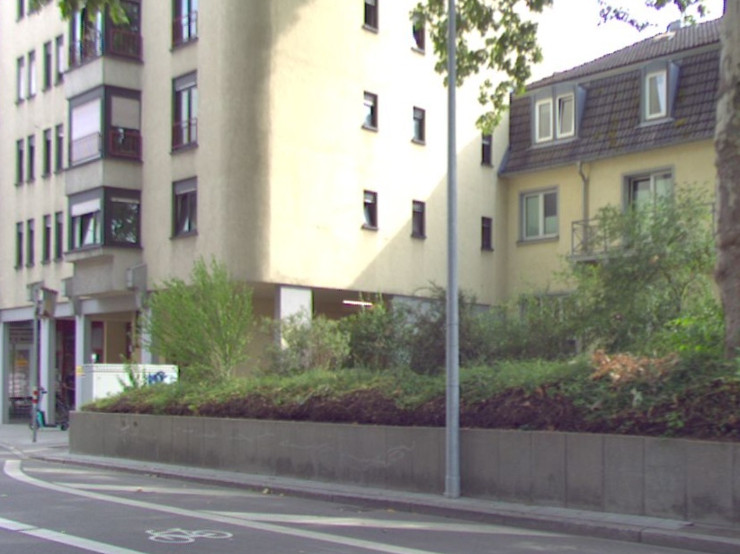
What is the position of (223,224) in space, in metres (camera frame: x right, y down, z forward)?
(-3.46, -1.18, 22.22)

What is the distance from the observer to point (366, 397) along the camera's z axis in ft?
41.9

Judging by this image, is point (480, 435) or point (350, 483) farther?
point (350, 483)

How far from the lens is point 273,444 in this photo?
45.2 ft

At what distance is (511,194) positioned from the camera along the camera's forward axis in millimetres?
29049

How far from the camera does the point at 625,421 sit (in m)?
9.47

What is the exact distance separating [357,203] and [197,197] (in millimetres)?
4104

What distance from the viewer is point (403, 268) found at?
25.3 m

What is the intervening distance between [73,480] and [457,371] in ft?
21.1

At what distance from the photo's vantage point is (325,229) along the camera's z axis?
76.8 feet

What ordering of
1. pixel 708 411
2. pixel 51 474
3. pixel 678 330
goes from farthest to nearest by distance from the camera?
1. pixel 51 474
2. pixel 678 330
3. pixel 708 411

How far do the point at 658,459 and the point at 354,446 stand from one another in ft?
15.6

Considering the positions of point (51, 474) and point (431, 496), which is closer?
point (431, 496)

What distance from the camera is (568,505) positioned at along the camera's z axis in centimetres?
976

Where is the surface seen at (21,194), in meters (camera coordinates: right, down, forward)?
(-11.17, -2.51, 30.59)

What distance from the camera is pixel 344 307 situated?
2861 cm

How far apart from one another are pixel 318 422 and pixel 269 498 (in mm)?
1676

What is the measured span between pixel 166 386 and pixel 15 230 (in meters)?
16.2

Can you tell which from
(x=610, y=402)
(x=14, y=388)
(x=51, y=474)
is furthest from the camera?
(x=14, y=388)

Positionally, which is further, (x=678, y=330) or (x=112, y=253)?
(x=112, y=253)

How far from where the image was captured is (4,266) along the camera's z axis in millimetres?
31254

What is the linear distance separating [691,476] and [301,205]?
1549 cm

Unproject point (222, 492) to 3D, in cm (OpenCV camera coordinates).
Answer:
(-211, 303, 1301)
